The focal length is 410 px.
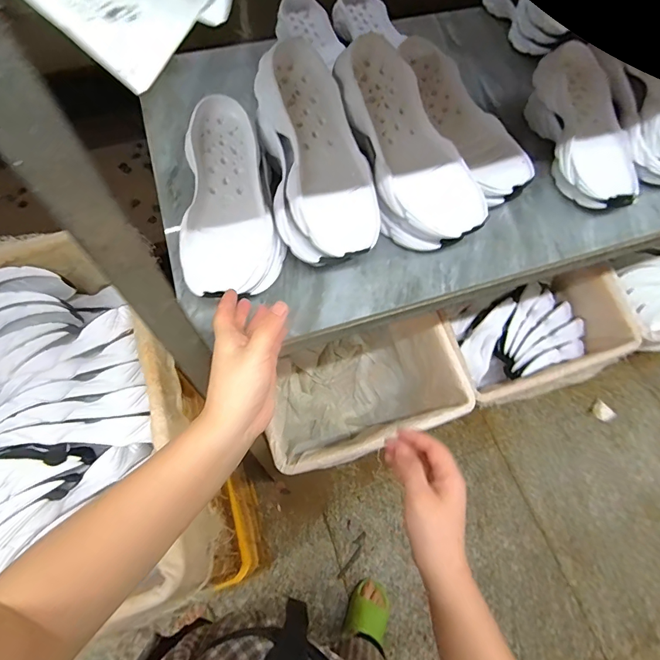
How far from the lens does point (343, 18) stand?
30.56 inches

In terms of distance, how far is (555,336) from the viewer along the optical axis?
1088 mm

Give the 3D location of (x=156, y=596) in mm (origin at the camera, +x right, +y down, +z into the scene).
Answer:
(-207, 318, 486)

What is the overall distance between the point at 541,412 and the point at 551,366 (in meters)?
0.450

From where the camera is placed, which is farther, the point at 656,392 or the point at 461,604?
the point at 656,392

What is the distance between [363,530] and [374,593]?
16.3 centimetres

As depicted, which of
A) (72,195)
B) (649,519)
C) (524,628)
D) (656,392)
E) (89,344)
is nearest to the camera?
(72,195)

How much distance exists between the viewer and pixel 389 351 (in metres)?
1.324

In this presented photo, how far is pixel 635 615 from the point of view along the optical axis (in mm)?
1129

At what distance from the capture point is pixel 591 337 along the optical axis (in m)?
1.076

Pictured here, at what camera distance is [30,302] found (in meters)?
0.752

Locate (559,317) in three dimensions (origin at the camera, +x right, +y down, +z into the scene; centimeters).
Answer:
(62.3, -3.3, 110.7)

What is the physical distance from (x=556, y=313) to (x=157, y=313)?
1081 mm

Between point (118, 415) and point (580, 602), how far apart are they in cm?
131.6

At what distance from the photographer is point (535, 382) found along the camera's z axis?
96.1 centimetres

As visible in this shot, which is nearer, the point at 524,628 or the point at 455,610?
the point at 455,610

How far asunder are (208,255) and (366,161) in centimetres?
22.9

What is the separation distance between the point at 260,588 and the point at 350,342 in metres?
0.765

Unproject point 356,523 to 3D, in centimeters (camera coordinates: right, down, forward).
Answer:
(8.0, 58.9, 124.4)

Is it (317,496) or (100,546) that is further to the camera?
(317,496)

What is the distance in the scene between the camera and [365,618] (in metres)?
1.129

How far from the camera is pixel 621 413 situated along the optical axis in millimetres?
1464

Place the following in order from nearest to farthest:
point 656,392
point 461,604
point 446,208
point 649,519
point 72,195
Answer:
1. point 72,195
2. point 461,604
3. point 446,208
4. point 649,519
5. point 656,392
